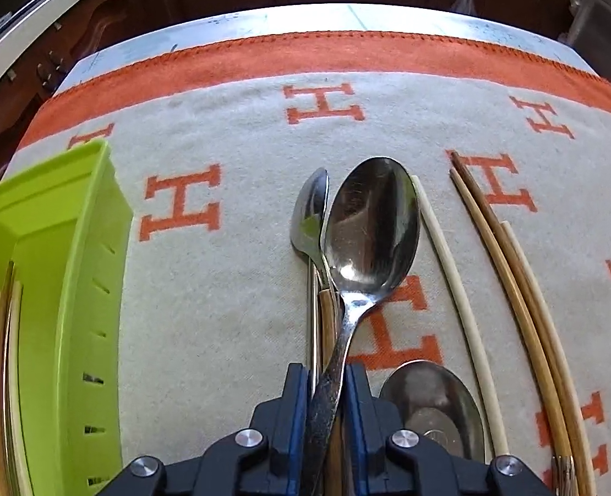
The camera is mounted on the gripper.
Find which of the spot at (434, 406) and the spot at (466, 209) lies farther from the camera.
The spot at (466, 209)
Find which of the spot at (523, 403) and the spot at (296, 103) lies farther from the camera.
The spot at (296, 103)
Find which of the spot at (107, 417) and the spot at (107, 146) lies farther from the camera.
The spot at (107, 146)
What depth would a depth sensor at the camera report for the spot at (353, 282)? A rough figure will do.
0.13 meters
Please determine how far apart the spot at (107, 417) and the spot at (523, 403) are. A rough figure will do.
0.18 meters
